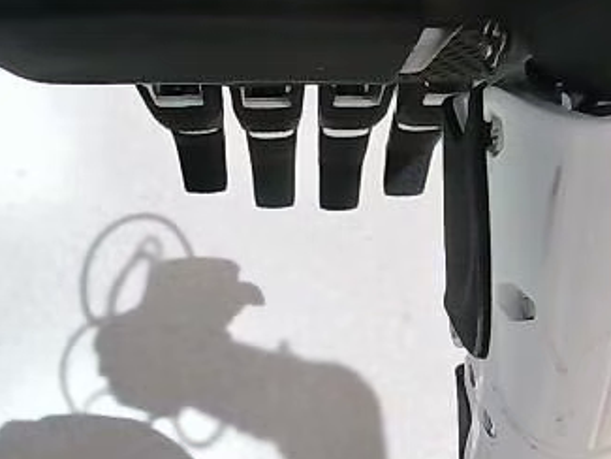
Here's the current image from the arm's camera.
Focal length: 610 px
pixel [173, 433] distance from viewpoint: 54.8 centimetres
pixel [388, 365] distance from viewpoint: 61.8 centimetres
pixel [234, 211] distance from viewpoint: 61.7 centimetres
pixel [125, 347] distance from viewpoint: 55.7 centimetres
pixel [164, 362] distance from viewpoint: 56.2 centimetres
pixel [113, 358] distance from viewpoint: 55.2 centimetres
